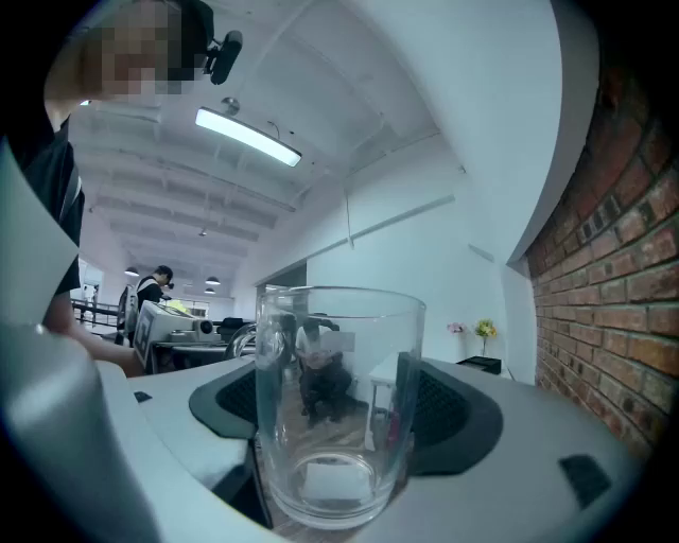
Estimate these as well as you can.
Compare the spot at <397, 392> with the spot at <329, 257>: which one is closer to the camera?

the spot at <397, 392>

How far do you reckon the spot at <397, 392> is from the spot at <329, 257>?

around 223.8 cm

how far is it the spot at <253, 270> to the spot at <390, 364>

around 540.4 cm

How far away does the spot at <268, 357> sit from the point where this was shot?

around 6.1 cm

Camera distance of the spot at <253, 270>?

around 469.2 cm

From the camera's point of view, is the spot at <390, 364> or the spot at <401, 209> farther away?

the spot at <401, 209>

Where along the depth axis is the spot at <462, 277>, counting from the camera?

around 108.4 cm

